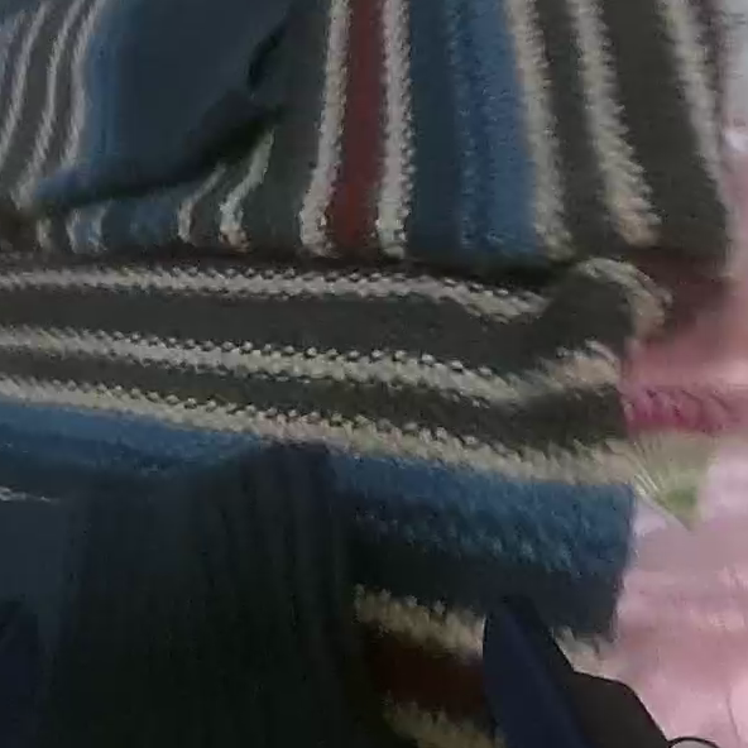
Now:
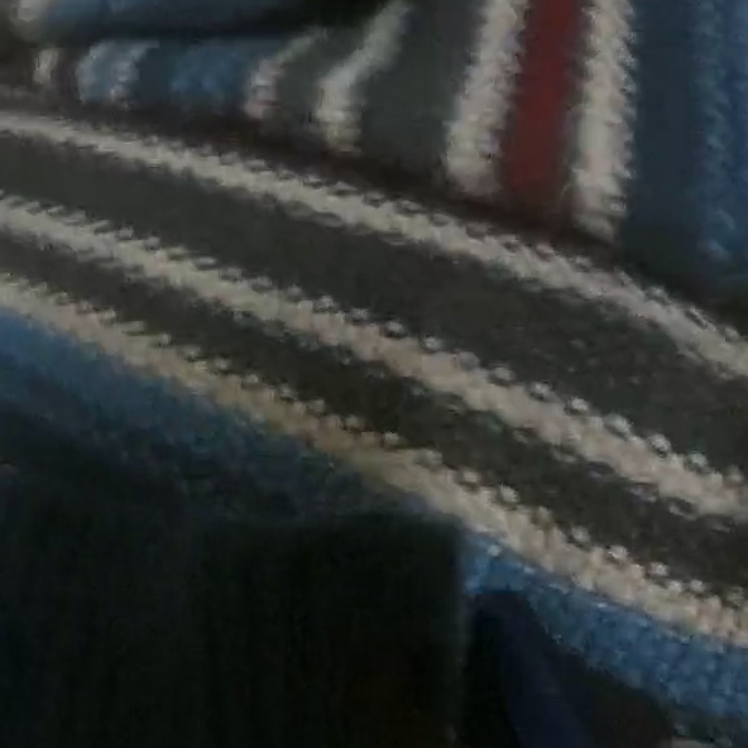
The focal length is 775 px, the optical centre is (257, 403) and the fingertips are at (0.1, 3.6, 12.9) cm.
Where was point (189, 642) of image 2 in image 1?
[196, 572]
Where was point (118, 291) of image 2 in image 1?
[121, 373]
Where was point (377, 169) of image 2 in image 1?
[267, 254]
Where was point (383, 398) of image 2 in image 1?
[287, 392]
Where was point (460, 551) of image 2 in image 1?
[333, 457]
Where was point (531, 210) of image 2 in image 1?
[356, 254]
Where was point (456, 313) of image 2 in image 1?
[323, 329]
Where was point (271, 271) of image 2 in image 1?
[211, 336]
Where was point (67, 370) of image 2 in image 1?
[98, 430]
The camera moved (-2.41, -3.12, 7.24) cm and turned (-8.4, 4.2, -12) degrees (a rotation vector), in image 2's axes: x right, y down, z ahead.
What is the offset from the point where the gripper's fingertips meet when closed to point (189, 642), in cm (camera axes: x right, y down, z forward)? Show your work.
Same point in image 1: (196, 572)
Lens distortion: small
Without the rotation = (196, 572) rotated by (8.4, -4.2, 12) degrees = (119, 436)
Shift in y = 436 - 642 = -206 px
Pixels from centre = 436 - 403 = 33 px
Depth = (focal length × move down - pixels from centre × move ahead) / shift = (775 × (-3.12) - 33 × 7.24) / (-206) = (-2418 - 238.92) / (-206) = -2656.92 / (-206) = 12.9 cm
Right of the camera = (x - centre x) × depth / focal length = (189 - 257) × 12.9 / 775 = -1.1 cm
Down from the camera = (y - centre y) × depth / focal length = (642 - 403) × 12.9 / 775 = 4.0 cm
Offset = (right, down, depth) - fingertips = (-1.1, 4.0, 12.9) - (0.1, 3.6, 12.9) = (-1.2, 0.4, 0.0) cm
Would the fingertips close on that exact spot? yes
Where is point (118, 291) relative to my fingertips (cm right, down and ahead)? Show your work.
Same point in image 1: (121, 373)
Lens distortion: small
Without the rotation = (121, 373) rotated by (8.4, -4.2, 12) degrees = (80, 222)
Shift in y = 222 - 291 = -69 px
Pixels from centre = 222 - 403 = -181 px
Depth = (focal length × move down - pixels from centre × move ahead) / shift = (775 × (-3.12) - (-181) × 7.24) / (-69) = (-2418 - (-1310.44)) / (-69) = -1107.56 / (-69) = 16.1 cm
Right of the camera = (x - centre x) × depth / focal length = (118 - 257) × 16.1 / 775 = -2.9 cm
Down from the camera = (y - centre y) × depth / focal length = (291 - 403) × 16.1 / 775 = -2.3 cm
Offset = (right, down, depth) - fingertips = (-2.9, -2.3, 16.1) - (0.1, 3.6, 12.9) = (-3.0, -5.9, 3.2) cm
Would the fingertips close on that exact spot? no
